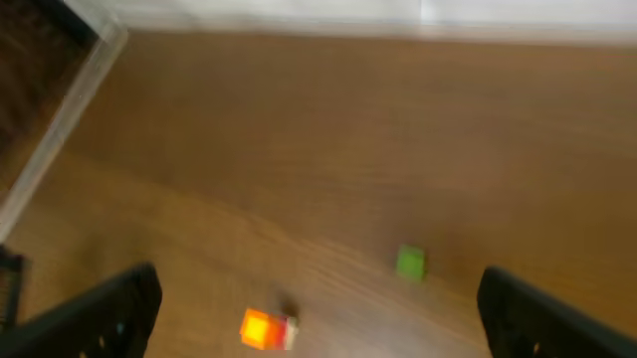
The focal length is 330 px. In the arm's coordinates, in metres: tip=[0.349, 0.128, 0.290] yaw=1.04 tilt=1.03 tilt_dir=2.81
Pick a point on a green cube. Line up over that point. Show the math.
Green cube: pixel (410, 261)
Where the gripper would land: (401, 341)
Gap right in the picture ≈ 0.020 m
Gap up in the picture ≈ 0.081 m
Picture right, in the arm's axes = (cos(yaw), sin(yaw)) = (cos(1.04), sin(1.04)) = (0.506, 0.862)
Picture up, in the arm's axes = (-sin(yaw), cos(yaw)) = (-0.862, 0.506)
Move = gap right · picture right + gap up · picture up = 0.020 · (0.506, 0.862) + 0.081 · (-0.862, 0.506) = (-0.060, 0.058) m
Target = tip + move = (0.349, 0.128) + (-0.060, 0.058) = (0.289, 0.186) m
Length of the move = √((-0.060)² + 0.058²) = 0.083 m
Lined up already (within 0.02 m)? 0.083 ≥ 0.02, so no
